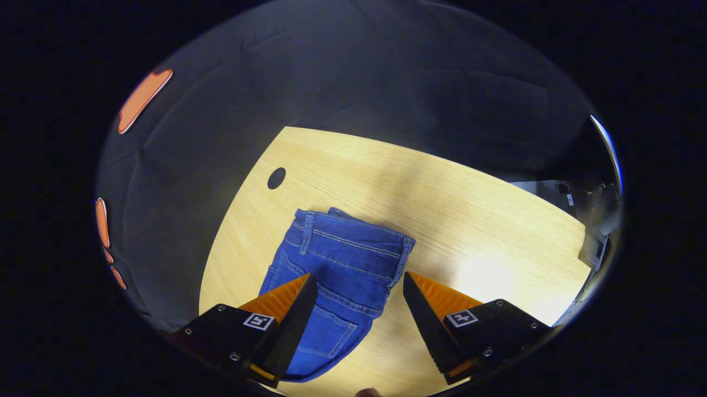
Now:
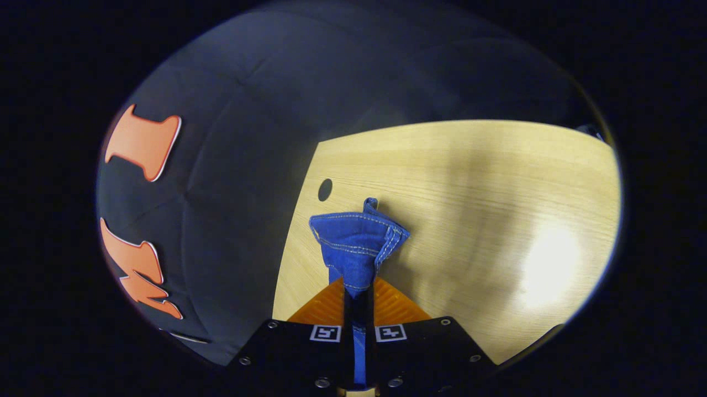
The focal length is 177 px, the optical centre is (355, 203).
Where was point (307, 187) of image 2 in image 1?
[259, 169]
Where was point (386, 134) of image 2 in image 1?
[355, 142]
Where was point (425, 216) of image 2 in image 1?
hidden
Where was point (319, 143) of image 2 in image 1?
[285, 127]
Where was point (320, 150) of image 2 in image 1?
[283, 135]
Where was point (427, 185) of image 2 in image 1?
[378, 207]
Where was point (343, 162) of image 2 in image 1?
[303, 156]
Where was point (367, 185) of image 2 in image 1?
[320, 188]
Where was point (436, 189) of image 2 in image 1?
[385, 213]
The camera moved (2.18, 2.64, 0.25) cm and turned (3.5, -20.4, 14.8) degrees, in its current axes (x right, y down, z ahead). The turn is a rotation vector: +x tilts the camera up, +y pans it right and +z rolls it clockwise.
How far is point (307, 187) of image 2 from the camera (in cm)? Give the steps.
Same point in image 1: (259, 169)
Lens distortion: too large to triangulate
Depth: about 48.9 cm
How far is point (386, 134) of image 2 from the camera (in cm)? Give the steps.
Same point in image 1: (355, 142)
Lens distortion: too large to triangulate
Depth: about 30.1 cm
